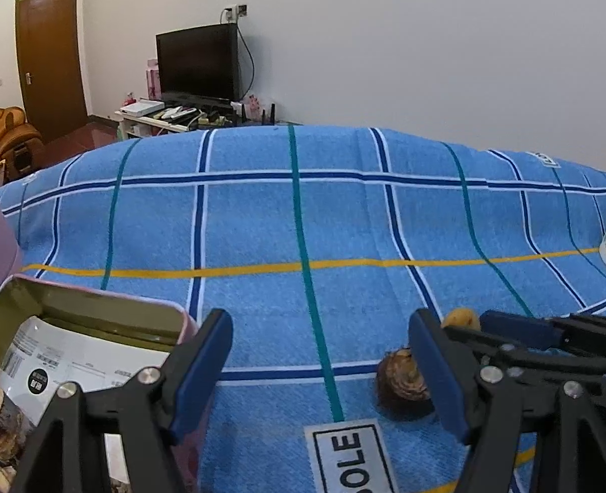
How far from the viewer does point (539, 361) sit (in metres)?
0.090

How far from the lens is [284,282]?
20.3cm

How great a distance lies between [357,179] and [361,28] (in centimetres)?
116.9

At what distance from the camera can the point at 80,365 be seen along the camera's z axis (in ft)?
0.461

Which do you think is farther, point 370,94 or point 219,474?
point 370,94

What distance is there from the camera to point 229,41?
1270 mm

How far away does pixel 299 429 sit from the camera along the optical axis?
13.1cm

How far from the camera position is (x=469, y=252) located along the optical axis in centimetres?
23.2

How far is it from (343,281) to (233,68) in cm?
154.1

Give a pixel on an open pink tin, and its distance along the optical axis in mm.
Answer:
[93, 293], 131 mm

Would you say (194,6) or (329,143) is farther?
(194,6)

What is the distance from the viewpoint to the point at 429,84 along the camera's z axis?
1009mm

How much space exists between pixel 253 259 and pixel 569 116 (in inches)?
48.17

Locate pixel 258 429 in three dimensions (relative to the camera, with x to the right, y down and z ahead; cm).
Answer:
(-2.3, 9.0, 13.0)

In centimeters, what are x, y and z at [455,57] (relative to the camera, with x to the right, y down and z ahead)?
(56.8, -70.8, 88.8)

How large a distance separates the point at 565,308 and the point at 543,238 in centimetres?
9.9

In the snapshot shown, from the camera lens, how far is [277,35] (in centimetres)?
125.0

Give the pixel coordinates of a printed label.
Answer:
[358,484]

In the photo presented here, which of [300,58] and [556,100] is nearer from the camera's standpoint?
[556,100]
